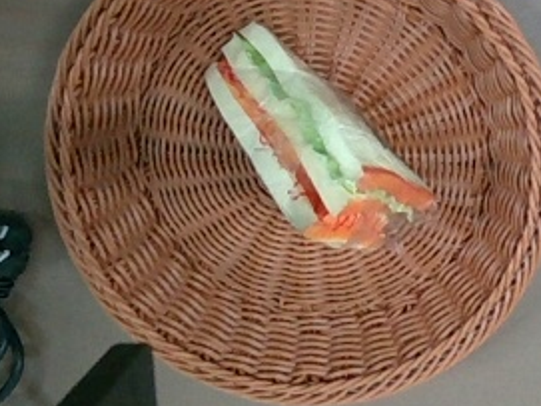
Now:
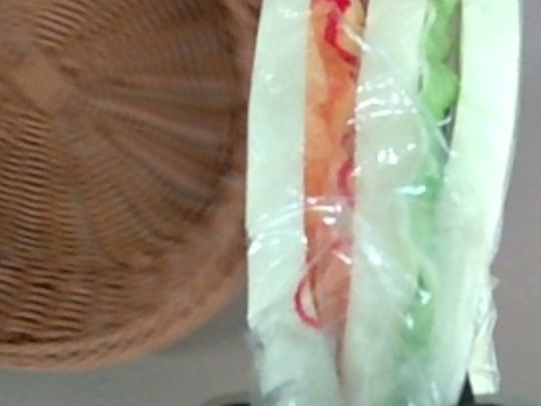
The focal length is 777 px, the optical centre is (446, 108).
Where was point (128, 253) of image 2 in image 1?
[387, 294]
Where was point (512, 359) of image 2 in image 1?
out of view
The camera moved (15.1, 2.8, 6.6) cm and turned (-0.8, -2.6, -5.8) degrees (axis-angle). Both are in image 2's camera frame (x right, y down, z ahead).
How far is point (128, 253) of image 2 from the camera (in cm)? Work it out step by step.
Same point in image 1: (387, 294)
Lens distortion: small
Corrected for the turn = (387, 294) rotated by (0.8, 2.6, 5.8) degrees = (405, 277)
Parallax in x = 405 − 128 = 277 px
Pixels from centre = 405 − 446 = -41 px
Depth = (focal length × move right − pixels from centre × move ahead) / parallax = (777 × 15.1 − (-41) × 6.6) / 277 = (11732.7 − (-270.6)) / 277 = 12003.3 / 277 = 43.3 cm
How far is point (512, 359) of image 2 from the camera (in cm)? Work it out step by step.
Same point in image 1: out of view, so can't triangulate
Depth by eye ≈ 44.3 cm
